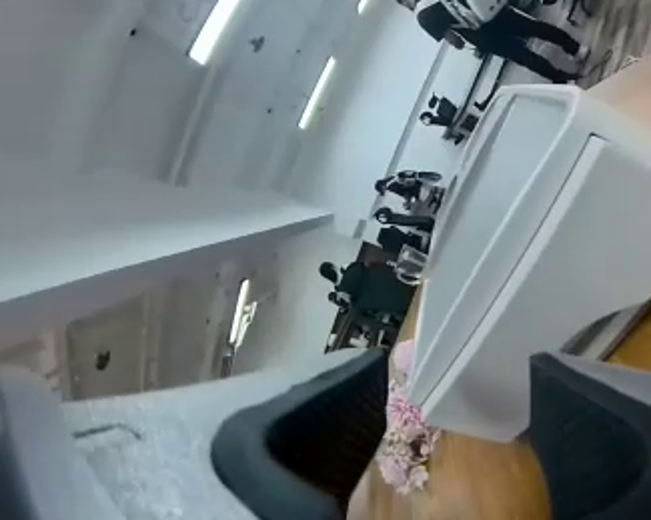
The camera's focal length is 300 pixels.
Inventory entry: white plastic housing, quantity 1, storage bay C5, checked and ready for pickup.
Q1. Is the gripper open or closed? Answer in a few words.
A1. It is open

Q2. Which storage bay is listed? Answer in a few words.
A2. Bay C5

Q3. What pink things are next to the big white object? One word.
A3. Flowers

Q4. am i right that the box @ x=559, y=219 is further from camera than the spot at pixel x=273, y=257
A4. no

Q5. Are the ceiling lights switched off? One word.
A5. No

